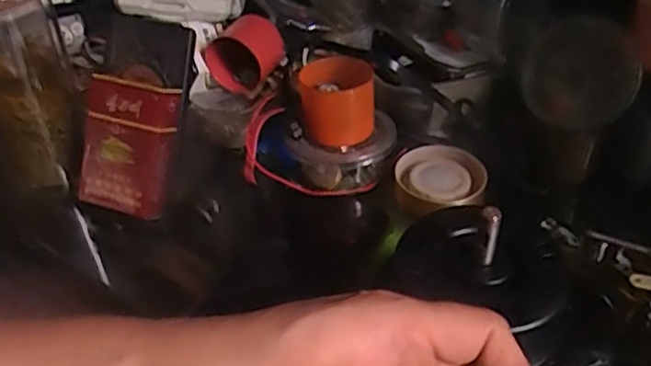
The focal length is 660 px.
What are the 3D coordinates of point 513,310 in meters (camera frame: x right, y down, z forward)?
(0.088, 0.059, 0.306)

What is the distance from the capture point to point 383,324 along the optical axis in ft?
0.822

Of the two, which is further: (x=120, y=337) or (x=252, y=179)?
(x=252, y=179)

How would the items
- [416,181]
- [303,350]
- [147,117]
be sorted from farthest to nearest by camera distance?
[416,181] > [147,117] > [303,350]

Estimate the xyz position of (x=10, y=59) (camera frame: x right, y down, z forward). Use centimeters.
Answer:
(-21.5, -8.4, 44.8)

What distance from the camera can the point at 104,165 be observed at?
1.444 feet

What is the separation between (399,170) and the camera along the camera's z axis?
0.485 m

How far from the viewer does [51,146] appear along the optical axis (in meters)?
0.475

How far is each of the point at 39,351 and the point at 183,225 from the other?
0.197 metres

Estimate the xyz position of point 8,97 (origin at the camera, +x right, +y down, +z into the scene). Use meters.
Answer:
(-0.225, -0.061, 0.466)

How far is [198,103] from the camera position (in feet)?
1.614

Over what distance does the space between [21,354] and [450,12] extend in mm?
383

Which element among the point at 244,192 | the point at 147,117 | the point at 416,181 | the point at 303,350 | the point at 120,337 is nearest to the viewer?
the point at 303,350

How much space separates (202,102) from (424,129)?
0.576 feet

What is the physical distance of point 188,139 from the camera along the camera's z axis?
1.680 ft

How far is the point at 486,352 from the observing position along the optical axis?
0.845ft

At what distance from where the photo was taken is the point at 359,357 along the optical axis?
245 millimetres

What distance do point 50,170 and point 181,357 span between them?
0.294m

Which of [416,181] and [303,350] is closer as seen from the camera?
[303,350]

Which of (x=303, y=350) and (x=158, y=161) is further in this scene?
(x=158, y=161)

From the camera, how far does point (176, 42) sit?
440 mm

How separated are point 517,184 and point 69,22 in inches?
14.82

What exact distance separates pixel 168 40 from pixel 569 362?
31.5 centimetres
